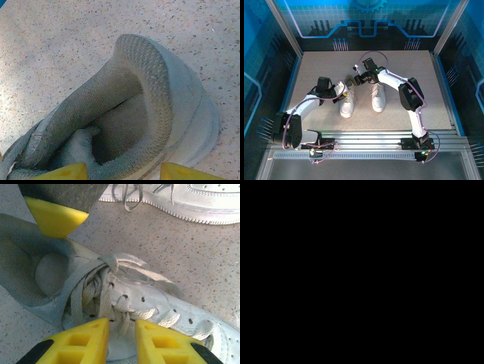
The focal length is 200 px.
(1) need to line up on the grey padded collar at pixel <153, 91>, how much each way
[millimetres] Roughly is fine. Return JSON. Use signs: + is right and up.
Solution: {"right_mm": 11, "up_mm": 40}
